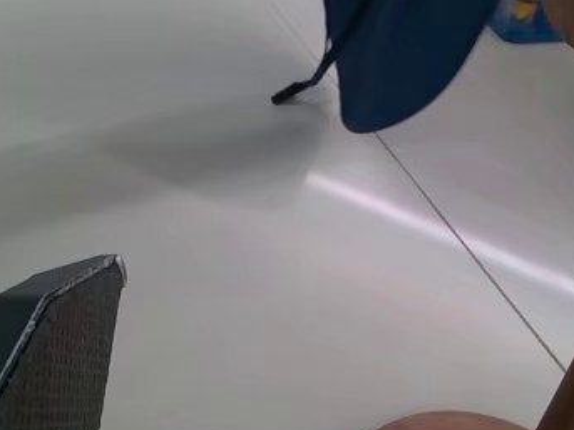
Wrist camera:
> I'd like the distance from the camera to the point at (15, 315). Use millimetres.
71 mm.
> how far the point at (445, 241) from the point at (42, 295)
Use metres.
0.382 m.
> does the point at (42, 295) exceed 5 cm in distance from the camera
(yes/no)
Yes.
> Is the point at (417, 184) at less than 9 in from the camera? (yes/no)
No.
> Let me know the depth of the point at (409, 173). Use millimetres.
490 mm.
